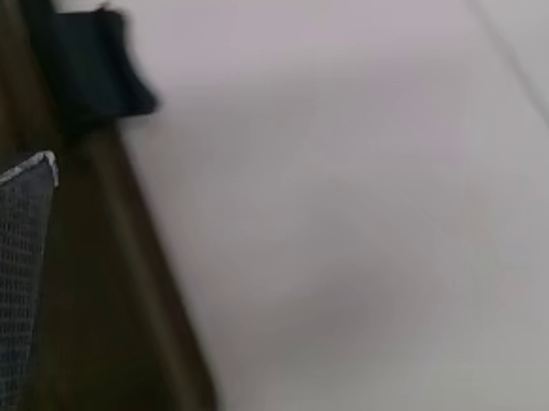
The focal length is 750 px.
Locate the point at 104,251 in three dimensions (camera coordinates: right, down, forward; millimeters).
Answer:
(-39, 11, 170)

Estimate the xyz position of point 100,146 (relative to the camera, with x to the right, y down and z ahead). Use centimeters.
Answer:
(-4.3, -1.5, 18.1)

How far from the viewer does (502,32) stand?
0.288 m

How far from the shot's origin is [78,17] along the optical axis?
19.4cm

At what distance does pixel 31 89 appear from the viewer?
0.180 meters

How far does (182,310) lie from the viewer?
0.174 meters

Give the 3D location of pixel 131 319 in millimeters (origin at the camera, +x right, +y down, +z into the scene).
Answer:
(-32, 25, 167)

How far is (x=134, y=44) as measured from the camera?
0.204 meters

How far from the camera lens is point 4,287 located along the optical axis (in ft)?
0.270

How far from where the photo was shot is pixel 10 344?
0.279 ft

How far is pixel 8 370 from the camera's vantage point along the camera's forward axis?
0.084m

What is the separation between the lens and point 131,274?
0.171 m
